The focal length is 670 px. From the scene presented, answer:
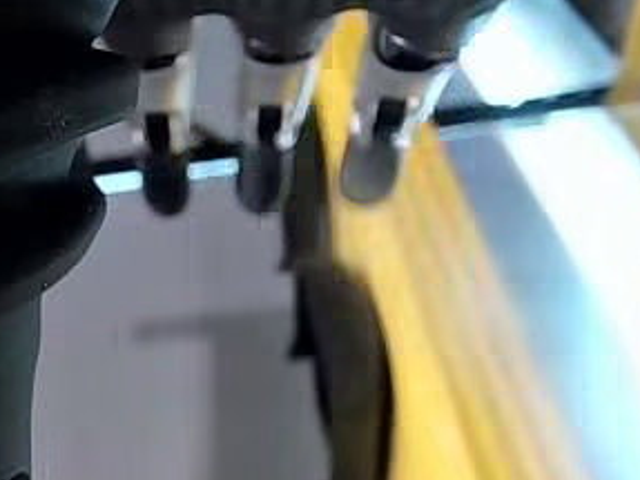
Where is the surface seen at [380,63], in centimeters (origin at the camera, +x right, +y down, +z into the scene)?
(1.3, -3.9, 16.0)

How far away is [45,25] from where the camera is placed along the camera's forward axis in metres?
0.058

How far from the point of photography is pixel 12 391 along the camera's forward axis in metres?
0.076

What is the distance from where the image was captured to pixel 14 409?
0.258 feet

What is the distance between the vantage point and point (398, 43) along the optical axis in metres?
0.144

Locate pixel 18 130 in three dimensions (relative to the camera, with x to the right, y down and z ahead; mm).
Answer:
(-26, -10, 56)

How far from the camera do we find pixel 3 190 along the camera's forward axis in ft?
0.200

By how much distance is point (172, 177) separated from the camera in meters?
0.181

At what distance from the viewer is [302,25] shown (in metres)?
0.134

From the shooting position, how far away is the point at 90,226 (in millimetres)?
71

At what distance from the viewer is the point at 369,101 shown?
6.77 inches

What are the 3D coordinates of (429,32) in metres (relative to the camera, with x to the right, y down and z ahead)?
(0.019, -0.038, 0.135)
